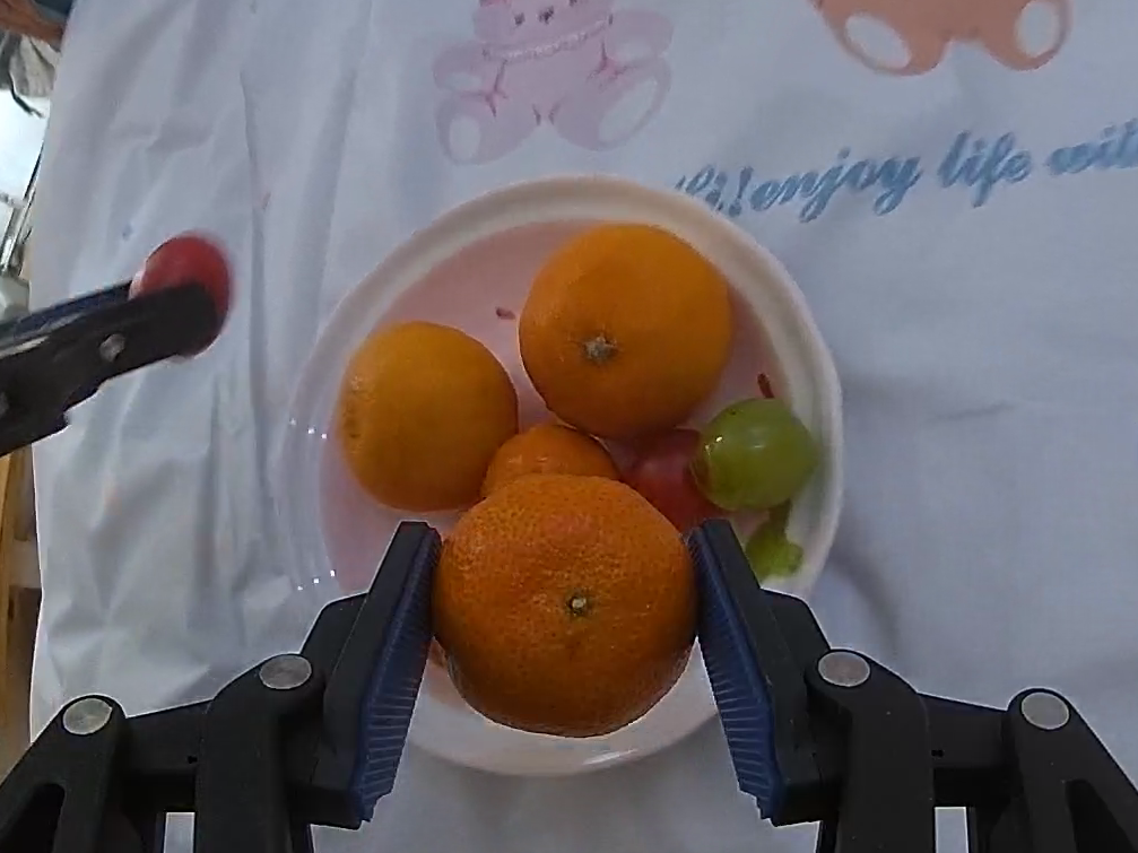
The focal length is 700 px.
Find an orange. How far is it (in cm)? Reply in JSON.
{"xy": [564, 582], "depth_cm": 9.8}
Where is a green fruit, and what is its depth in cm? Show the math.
Position in the image: (758, 455)
Edges: (711, 500), (795, 416)
Apparent size = √((795 − 711)² + (500 − 416)²) = 119 px
Actual size ≈ 3.1 cm
Distance from the camera = focal length × actual size ÷ apparent size = 700 × 3.1 ÷ 119 = 18.2 cm
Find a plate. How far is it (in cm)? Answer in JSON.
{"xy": [469, 267], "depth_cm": 25.4}
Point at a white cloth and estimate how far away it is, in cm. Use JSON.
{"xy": [1097, 332], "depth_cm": 15.9}
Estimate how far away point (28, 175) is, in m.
1.92
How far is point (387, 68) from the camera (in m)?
0.31
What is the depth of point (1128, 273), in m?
0.16
